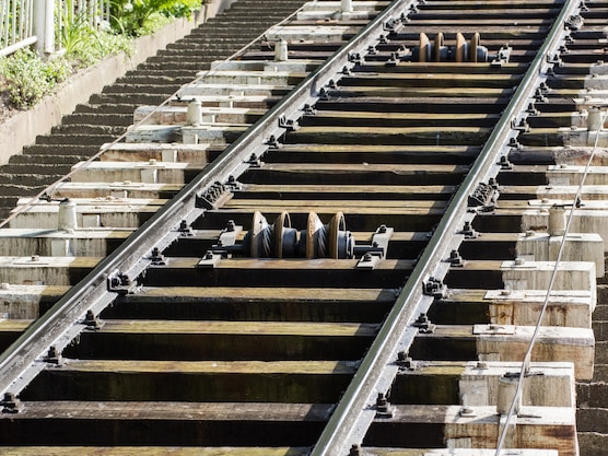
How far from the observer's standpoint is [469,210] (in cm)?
947

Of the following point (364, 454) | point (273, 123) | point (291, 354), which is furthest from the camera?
point (273, 123)

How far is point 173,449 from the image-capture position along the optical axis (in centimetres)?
650

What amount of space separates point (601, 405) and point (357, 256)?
1.67 metres

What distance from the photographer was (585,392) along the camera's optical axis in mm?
7831

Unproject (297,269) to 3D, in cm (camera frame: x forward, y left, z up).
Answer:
(852, 3, -21)

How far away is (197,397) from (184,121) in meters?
5.82

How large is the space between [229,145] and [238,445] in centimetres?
472

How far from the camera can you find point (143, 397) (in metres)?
7.26

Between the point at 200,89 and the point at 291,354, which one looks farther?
the point at 200,89

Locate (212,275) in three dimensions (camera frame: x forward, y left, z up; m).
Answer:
(8.60, 0.46, -0.24)

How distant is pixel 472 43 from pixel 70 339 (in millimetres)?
7376

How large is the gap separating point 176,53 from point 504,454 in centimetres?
1105

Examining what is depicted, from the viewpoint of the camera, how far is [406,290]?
7.78 m

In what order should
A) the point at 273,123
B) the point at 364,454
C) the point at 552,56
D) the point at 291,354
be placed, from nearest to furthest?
the point at 364,454 < the point at 291,354 < the point at 273,123 < the point at 552,56

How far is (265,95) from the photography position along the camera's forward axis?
13838 millimetres

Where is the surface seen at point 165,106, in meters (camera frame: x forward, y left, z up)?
(13.28, 1.07, 0.94)

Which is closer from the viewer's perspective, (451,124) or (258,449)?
(258,449)

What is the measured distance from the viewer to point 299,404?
7.04 m

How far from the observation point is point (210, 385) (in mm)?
7226

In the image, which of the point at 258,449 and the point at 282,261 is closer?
the point at 258,449

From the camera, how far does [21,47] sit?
577 inches

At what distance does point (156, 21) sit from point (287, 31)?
1.60 m
